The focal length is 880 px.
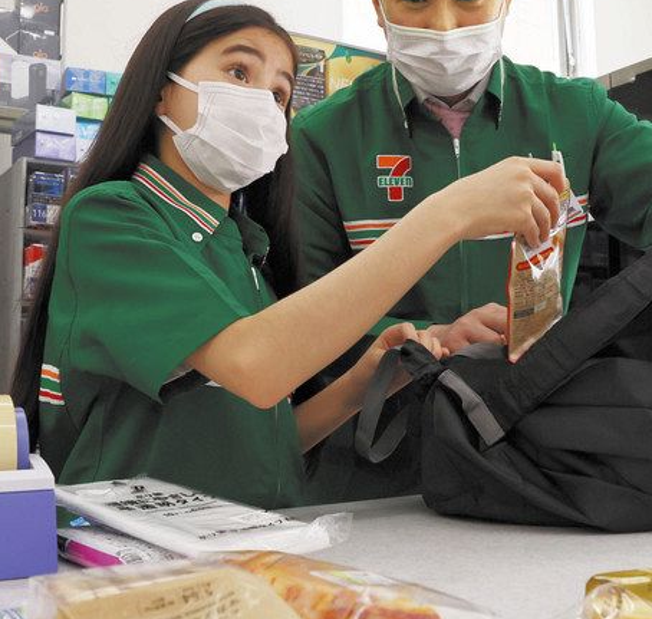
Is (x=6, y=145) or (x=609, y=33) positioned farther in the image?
(x=609, y=33)

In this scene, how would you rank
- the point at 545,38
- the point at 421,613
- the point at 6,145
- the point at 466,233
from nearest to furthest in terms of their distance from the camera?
the point at 421,613, the point at 466,233, the point at 6,145, the point at 545,38

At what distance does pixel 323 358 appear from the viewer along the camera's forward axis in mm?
946

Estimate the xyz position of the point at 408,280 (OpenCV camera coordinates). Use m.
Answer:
(0.09, -0.03, 0.94)

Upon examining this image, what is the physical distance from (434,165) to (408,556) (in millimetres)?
853

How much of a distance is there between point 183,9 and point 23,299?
1.95 meters

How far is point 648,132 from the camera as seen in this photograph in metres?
1.41

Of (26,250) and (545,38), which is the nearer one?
(26,250)

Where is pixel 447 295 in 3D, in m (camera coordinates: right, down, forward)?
(0.20, -0.02, 1.43)

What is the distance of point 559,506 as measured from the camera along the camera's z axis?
0.84m

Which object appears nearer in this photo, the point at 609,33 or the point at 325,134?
the point at 325,134

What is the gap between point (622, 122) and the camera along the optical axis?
4.79ft

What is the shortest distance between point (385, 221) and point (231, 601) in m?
1.05

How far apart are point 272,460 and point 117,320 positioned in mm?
320

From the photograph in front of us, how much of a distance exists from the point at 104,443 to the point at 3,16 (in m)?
2.62

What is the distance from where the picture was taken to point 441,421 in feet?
2.90

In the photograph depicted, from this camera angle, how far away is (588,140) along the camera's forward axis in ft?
4.78

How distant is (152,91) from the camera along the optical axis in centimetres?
118

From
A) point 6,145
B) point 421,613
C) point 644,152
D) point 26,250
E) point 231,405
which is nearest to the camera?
point 421,613

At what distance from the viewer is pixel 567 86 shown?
1496 mm

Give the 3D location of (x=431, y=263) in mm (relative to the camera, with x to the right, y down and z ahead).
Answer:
(115, -50, 956)

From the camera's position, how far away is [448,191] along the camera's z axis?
96 cm

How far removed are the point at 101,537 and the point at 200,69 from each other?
2.22 feet
